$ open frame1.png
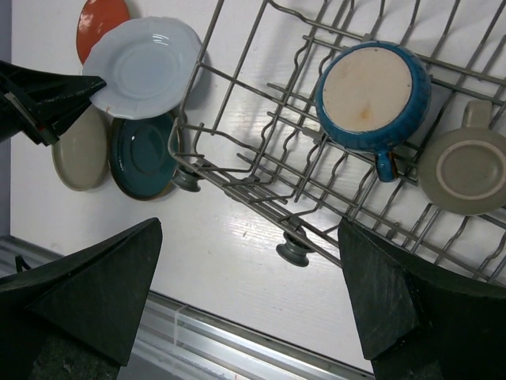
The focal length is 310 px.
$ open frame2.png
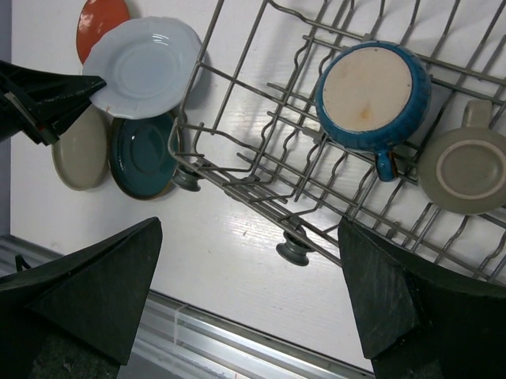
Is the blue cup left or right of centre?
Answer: right
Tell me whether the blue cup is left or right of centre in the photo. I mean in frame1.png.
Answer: right
